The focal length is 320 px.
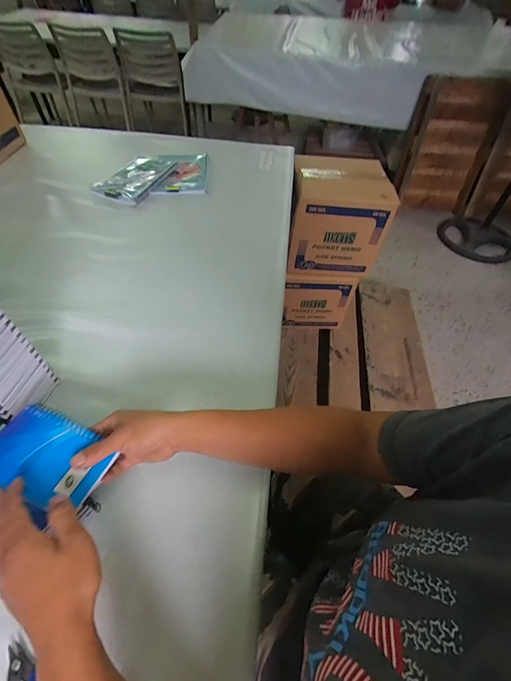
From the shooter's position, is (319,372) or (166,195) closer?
(166,195)

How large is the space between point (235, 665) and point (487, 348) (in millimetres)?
1703

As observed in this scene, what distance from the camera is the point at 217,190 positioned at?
0.86 meters

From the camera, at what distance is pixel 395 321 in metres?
1.39

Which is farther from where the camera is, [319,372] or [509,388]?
[509,388]

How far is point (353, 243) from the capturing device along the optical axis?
106.0 cm

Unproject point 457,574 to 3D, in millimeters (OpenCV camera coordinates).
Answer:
(128, 149, 202)

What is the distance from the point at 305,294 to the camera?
1.23 meters

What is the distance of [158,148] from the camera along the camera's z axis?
1.03 meters

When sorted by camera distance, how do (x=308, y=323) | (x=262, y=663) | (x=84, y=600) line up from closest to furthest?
(x=84, y=600)
(x=262, y=663)
(x=308, y=323)

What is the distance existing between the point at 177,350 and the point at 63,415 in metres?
0.22

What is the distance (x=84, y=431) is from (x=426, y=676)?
362 millimetres

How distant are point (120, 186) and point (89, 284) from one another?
1.196 ft

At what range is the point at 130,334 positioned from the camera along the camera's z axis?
1.812 ft

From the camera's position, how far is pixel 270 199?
88.4 cm

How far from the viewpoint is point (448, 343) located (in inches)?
62.11

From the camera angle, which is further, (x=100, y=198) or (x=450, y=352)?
(x=450, y=352)

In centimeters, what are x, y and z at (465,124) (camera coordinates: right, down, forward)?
(135.0, -139.5, 205.0)

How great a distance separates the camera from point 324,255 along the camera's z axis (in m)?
1.10

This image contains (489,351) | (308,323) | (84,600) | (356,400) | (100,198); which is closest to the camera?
(84,600)

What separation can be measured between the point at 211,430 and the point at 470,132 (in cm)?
262.3

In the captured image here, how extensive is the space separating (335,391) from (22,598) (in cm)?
108.0

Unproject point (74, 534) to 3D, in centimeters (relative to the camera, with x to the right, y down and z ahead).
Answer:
(-15.5, 16.6, 27.3)
